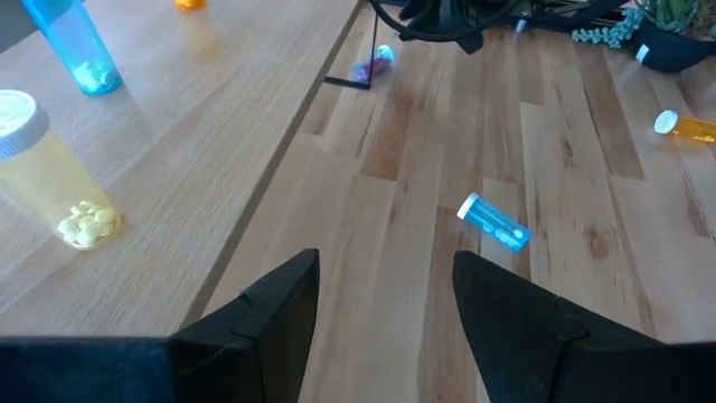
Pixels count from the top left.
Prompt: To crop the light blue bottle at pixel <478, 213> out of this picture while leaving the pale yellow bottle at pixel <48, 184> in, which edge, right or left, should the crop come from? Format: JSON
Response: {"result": "right"}

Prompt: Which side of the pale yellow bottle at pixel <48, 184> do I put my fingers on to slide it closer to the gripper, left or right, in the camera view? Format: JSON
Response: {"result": "left"}

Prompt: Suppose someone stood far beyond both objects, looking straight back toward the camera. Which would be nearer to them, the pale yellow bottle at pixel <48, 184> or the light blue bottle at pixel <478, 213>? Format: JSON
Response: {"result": "the light blue bottle"}

